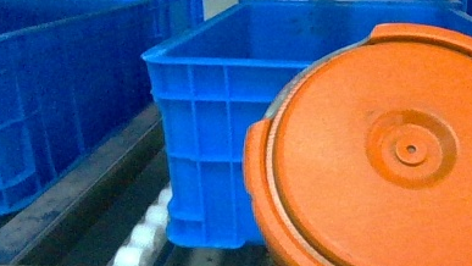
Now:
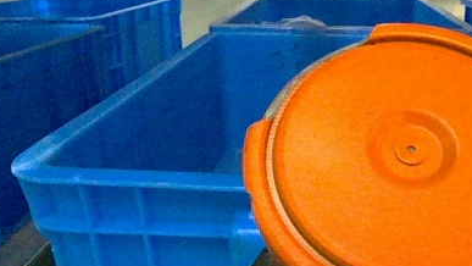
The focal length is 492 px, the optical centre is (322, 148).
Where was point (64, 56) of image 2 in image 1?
[123, 20]
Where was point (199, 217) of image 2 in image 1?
[263, 89]
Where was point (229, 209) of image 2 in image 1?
[283, 82]
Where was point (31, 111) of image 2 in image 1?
[102, 59]
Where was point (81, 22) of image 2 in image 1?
out of view
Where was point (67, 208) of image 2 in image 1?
[177, 83]
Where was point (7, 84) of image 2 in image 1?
[89, 35]
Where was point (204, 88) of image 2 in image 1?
[238, 45]
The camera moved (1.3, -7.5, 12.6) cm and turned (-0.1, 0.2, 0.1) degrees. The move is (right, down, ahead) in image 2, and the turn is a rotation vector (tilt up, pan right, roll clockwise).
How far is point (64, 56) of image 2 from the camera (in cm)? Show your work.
Same point in image 1: (123, 20)
Lens distortion: small
With the camera's turn undone = (123, 20) rotated by (0.1, -0.2, -0.1) degrees = (121, 19)
Parallax in x = 121 - 64 = 57 px
Pixels from centre = 121 - 322 = -201 px
Depth = (focal length * move right - pixels from centre * move ahead) / parallax = (492 * 1.3 - (-201) * 12.6) / 57 = (639.6 - (-2532.6)) / 57 = 3172.2 / 57 = 55.7 cm
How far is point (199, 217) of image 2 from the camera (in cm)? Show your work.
Same point in image 1: (263, 89)
Lens distortion: small
With the camera's turn undone = (263, 89) rotated by (0.1, -0.2, -0.1) degrees = (261, 88)
Parallax in y = 88 - 217 = -129 px
Pixels from centre = 88 - 148 = -60 px
Depth = (focal length * move down - pixels from centre * move ahead) / parallax = (492 * (-7.5) - (-60) * 12.6) / (-129) = (-3690 - (-756)) / (-129) = -2934 / (-129) = 22.7 cm
